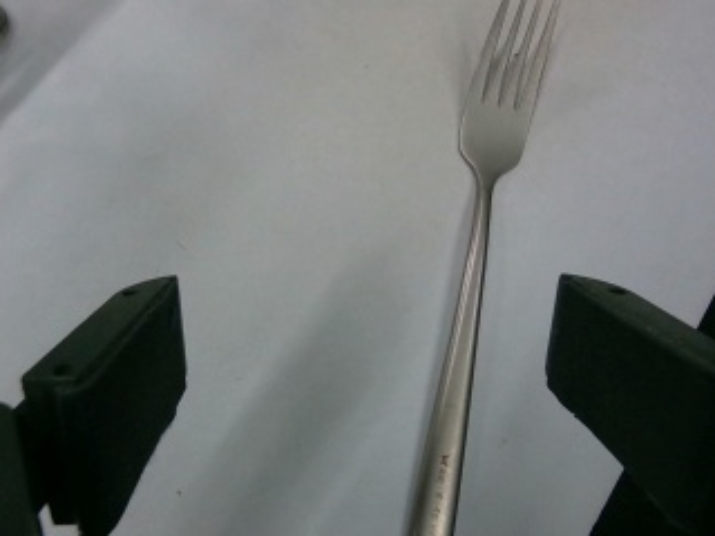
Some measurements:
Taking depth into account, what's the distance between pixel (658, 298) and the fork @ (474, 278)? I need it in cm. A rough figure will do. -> 6 cm
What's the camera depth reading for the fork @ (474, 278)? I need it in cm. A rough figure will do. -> 16 cm
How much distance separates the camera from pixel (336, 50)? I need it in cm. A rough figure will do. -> 18 cm
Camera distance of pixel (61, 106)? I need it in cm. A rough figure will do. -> 17 cm
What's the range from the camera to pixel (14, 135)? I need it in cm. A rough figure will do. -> 16 cm
